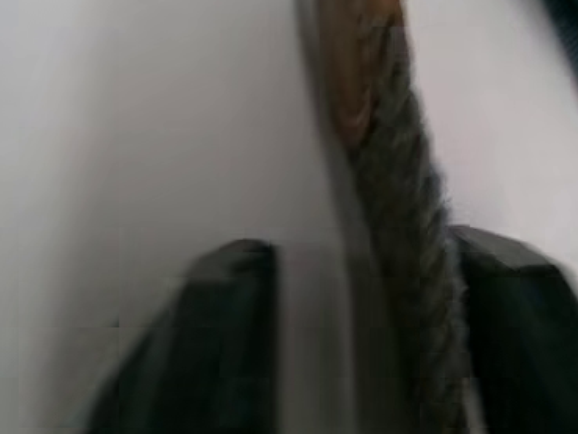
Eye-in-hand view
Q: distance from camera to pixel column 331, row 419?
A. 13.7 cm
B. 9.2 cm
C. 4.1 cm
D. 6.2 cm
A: B.
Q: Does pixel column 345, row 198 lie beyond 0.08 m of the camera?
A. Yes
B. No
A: A.
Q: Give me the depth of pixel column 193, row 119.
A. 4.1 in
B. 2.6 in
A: A.
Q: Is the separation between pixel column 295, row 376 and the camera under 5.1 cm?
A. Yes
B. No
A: B.
